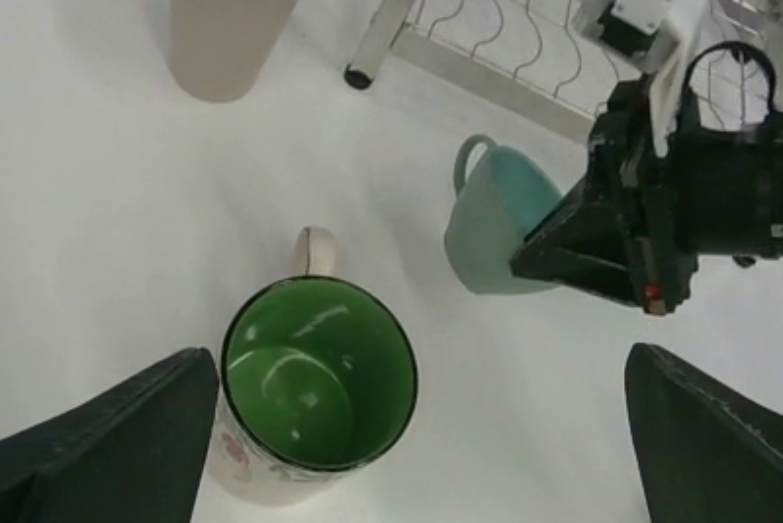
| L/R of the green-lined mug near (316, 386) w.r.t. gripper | Left. |
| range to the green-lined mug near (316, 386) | 481 mm. |
